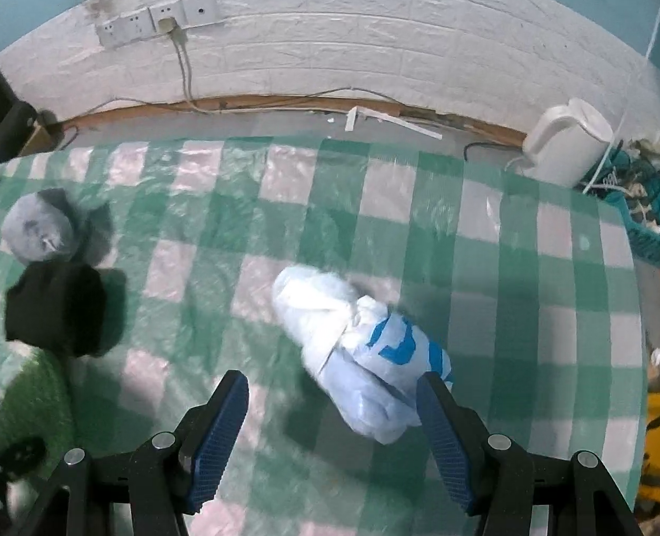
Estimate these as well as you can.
### Range to the white kettle at (565, 142)? (Unit: cm) Leave out the unit.
49.3

### what is distance of the checked tablecloth at (531, 282) to the camera
(Unit: cm) Leave out the unit.
17.5

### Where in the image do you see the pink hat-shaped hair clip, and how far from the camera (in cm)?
No pink hat-shaped hair clip visible

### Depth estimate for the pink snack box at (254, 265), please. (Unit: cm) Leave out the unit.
Can't see any pink snack box

